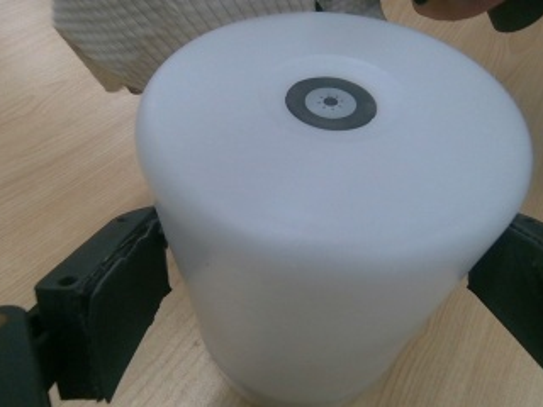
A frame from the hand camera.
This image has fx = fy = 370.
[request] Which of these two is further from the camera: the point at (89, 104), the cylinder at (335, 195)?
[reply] the point at (89, 104)
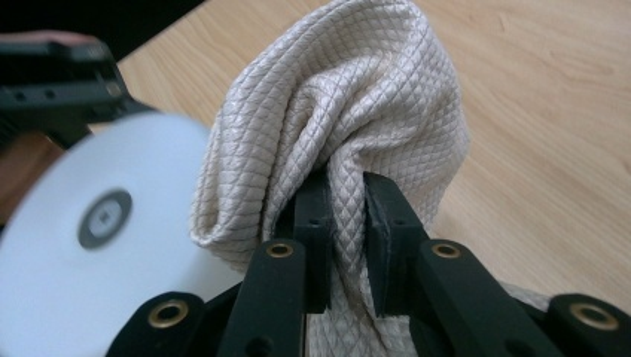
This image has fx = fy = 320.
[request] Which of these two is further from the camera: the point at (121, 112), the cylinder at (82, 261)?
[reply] the point at (121, 112)
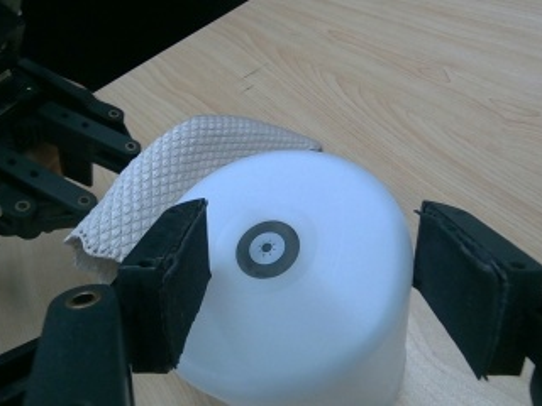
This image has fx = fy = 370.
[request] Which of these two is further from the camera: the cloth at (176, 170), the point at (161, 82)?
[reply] the point at (161, 82)
